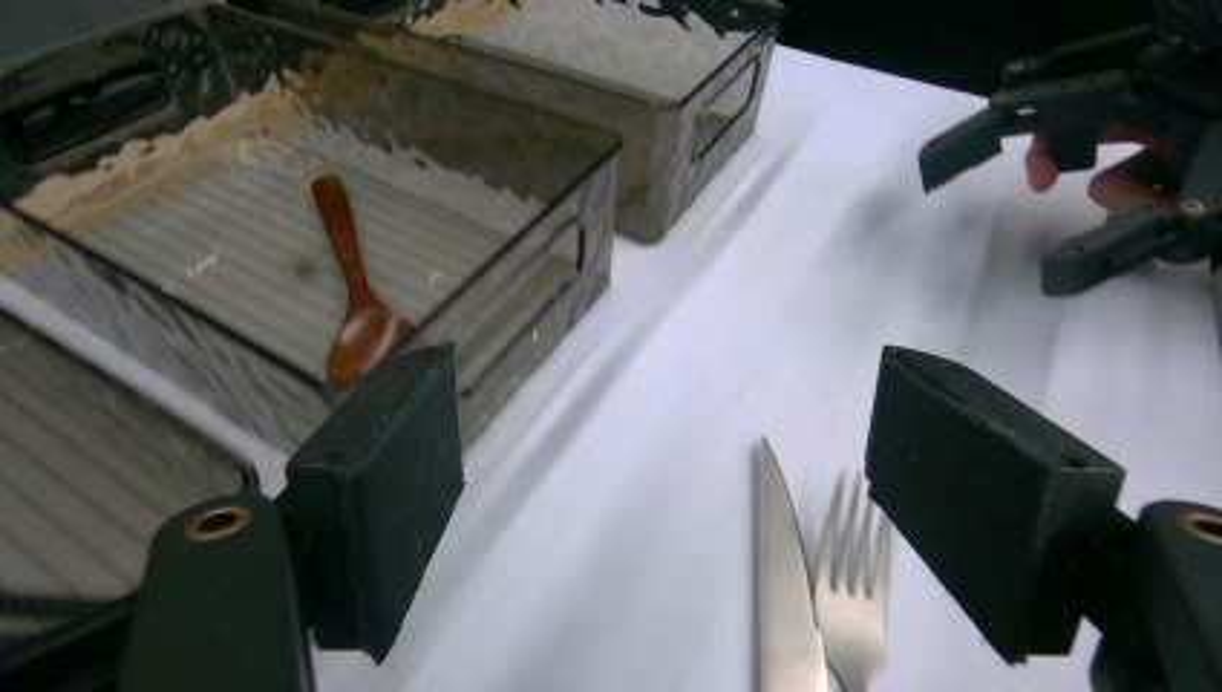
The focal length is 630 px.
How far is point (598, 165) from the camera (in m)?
0.234
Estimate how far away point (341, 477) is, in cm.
6.5
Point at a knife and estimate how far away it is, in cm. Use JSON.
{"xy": [788, 635], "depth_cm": 19.8}
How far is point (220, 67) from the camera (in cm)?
34.5
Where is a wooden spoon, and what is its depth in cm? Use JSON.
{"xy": [376, 327], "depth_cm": 25.5}
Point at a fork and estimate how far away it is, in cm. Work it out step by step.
Pixel: (851, 586)
Opposite edges: (817, 583), (886, 583)
Apparent size = 886 - 817 = 69 px
True size ≈ 2.4 cm
Depth = focal length × true size / apparent size = 630 × 2.4 / 69 = 21.9 cm
